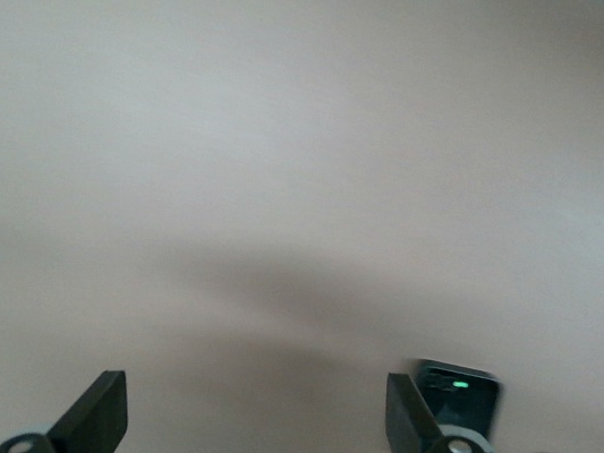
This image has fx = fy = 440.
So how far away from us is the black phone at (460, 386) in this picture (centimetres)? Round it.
Around 36 centimetres.
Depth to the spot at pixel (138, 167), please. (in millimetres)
Around 343 millimetres.
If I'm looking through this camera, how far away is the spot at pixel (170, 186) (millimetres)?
Around 346 millimetres.
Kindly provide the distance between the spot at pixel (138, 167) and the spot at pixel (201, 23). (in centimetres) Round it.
Around 12 centimetres.
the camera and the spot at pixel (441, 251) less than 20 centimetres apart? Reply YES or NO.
NO.
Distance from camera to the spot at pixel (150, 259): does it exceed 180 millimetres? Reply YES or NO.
YES.
